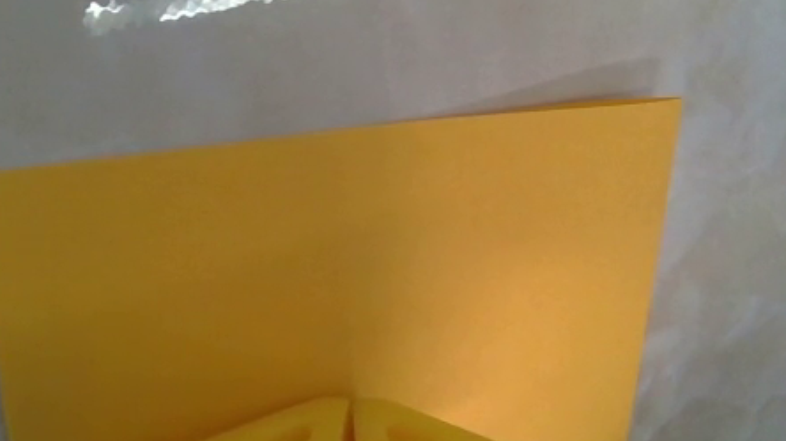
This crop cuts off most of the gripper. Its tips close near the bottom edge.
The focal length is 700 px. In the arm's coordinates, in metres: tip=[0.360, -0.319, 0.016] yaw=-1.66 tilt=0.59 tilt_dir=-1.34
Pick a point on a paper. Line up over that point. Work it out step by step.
Paper: pixel (321, 259)
Spot straight below the gripper: (349, 429)
Gap right in the image ~ -0.005 m
Gap up in the image ~ 0.027 m
Image right, in the arm's axes = (cos(yaw), sin(yaw)) = (cos(-1.66), sin(-1.66)) = (-0.089, -0.996)
Image up, in the arm's axes = (-sin(yaw), cos(yaw)) = (0.996, -0.089)
Move = gap right * image right + gap up * image up = -0.005 * (-0.089, -0.996) + 0.027 * (0.996, -0.089) = (0.027, 0.003) m
Goal = tip + move = (0.360, -0.319) + (0.027, 0.003) = (0.387, -0.316) m
Length of the move = sqrt(0.027**2 + 0.003**2) = 0.027 m
Already lined up (within 0.02 m)? 0.027 >= 0.02, so no
